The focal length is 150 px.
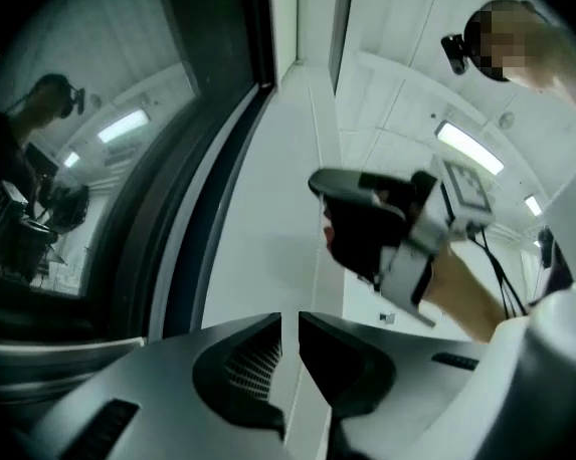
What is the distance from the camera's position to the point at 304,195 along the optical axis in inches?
13.71

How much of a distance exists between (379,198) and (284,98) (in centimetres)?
66.5

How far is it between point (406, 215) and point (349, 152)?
2330mm

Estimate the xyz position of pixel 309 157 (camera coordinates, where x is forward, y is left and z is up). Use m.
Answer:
(0.392, -0.056, 0.200)

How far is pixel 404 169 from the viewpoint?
78.81 inches

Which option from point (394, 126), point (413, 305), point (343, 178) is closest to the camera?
point (413, 305)

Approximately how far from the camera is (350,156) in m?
2.069

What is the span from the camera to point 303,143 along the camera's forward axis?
415 millimetres

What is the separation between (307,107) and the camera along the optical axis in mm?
502

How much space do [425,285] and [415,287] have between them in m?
0.014

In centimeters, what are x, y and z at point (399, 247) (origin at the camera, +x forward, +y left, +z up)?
(11.5, -9.9, -1.5)

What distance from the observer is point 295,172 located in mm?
373

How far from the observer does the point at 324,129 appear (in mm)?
427

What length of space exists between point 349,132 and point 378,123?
38.2 centimetres

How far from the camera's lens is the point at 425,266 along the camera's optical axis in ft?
0.317

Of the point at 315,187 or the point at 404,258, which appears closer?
the point at 404,258

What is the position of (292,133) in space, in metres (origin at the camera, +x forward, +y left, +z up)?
(0.435, -0.010, 0.305)

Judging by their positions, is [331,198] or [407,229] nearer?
[407,229]

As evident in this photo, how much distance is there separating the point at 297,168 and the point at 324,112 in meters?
0.300

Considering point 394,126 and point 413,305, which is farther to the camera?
point 394,126

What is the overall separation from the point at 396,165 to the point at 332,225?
265.4cm

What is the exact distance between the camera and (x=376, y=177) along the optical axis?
0.425ft

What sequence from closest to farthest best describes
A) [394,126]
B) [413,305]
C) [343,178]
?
1. [413,305]
2. [343,178]
3. [394,126]
